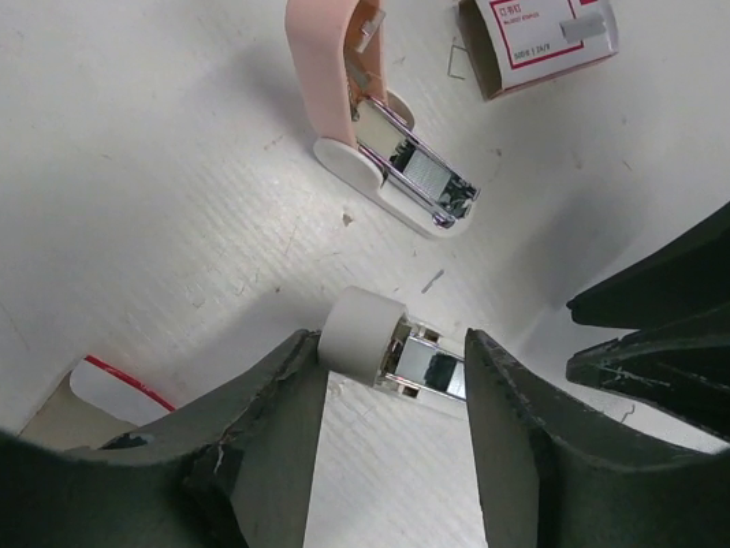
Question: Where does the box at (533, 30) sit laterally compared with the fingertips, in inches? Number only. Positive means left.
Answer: -2.1

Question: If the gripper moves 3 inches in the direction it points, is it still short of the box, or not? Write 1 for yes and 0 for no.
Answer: 1

